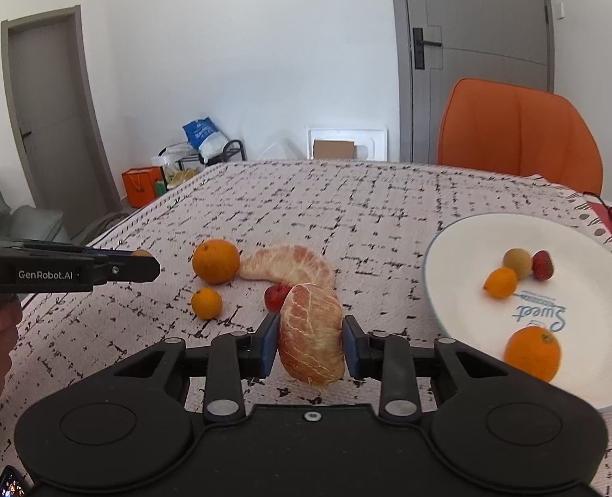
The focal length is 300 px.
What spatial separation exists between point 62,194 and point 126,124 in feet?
2.669

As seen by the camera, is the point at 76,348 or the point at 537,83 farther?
the point at 537,83

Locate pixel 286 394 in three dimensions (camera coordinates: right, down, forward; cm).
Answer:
(-1.2, 8.8, 16.8)

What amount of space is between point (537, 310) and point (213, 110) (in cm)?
208.6

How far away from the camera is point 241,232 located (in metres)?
0.329

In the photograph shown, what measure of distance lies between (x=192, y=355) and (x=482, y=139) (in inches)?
28.65

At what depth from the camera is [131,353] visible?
0.200 m

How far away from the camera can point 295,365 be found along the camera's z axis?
0.395ft

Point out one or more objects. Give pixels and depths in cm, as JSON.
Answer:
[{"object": "small red fruit", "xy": [274, 297], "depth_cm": 21.9}, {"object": "orange", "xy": [532, 353], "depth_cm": 12.5}, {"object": "white plate", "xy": [458, 287], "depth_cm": 20.7}, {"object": "peeled pomelo segment", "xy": [311, 337], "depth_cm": 12.1}]

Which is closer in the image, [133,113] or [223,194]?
[223,194]

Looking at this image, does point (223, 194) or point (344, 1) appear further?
point (344, 1)

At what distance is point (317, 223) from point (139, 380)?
276mm

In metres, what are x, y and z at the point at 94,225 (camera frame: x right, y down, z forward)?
(-1.919, -0.210, 2.260)

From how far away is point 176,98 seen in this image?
1.852 meters

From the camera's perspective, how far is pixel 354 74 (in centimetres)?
144.8

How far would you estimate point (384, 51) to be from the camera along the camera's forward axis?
131.6 cm

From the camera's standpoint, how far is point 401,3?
1.118 m

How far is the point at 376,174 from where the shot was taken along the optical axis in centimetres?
44.5
